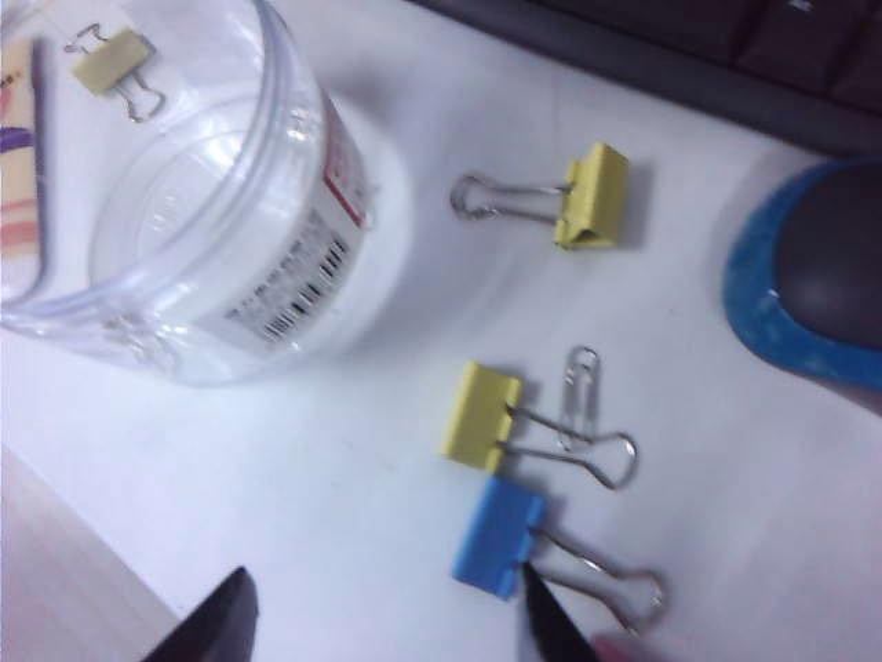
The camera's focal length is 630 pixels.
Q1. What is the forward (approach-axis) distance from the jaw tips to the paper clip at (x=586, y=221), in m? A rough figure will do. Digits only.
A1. 0.09

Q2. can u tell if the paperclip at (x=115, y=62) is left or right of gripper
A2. left

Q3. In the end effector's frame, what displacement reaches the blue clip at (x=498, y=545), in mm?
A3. right 20, down 42, forward 40

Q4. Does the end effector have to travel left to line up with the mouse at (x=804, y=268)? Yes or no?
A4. No.

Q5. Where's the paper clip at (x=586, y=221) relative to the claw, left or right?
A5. right

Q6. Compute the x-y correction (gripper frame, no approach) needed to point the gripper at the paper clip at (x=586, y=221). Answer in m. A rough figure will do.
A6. right 0.04, up 0.02

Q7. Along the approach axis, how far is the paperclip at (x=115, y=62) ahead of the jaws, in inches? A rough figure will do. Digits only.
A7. 7

